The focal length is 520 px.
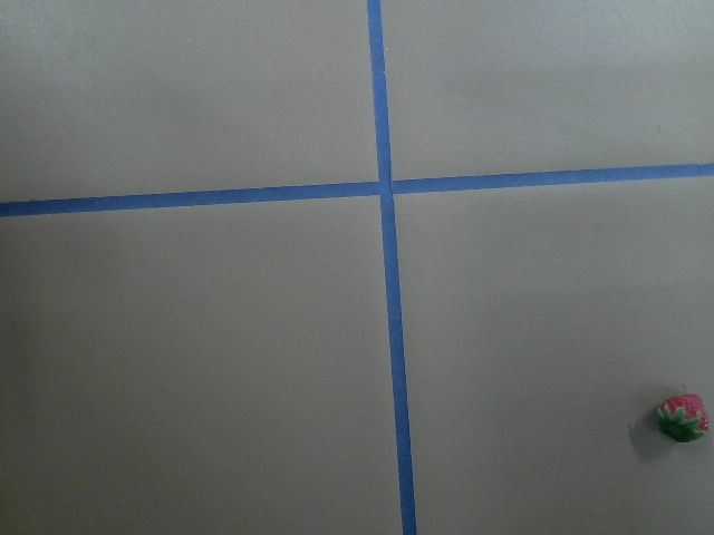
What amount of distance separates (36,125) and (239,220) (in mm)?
157

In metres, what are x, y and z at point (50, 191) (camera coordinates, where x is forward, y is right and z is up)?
(0.361, -0.214, 0.056)

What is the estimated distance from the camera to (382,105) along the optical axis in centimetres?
37.3

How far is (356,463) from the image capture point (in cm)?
36.3

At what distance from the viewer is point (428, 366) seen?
36.7 cm

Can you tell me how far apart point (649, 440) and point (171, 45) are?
445mm

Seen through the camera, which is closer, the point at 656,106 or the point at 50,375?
the point at 50,375

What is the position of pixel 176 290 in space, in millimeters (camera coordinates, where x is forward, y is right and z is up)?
(363, -126, -14)

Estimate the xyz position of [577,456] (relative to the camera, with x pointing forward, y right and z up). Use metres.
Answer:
(0.369, 0.156, -0.133)

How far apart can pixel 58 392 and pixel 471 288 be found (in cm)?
29.6

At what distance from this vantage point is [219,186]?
36.6 centimetres

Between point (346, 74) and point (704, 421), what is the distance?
0.34m

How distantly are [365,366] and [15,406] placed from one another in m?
0.24

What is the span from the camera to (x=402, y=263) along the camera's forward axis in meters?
0.37

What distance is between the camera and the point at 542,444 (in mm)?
369

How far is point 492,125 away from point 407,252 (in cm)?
11.1

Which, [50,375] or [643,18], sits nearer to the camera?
[50,375]

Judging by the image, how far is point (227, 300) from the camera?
36.4 centimetres

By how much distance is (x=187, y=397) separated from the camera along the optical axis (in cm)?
36.0

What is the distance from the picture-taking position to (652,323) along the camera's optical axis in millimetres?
375
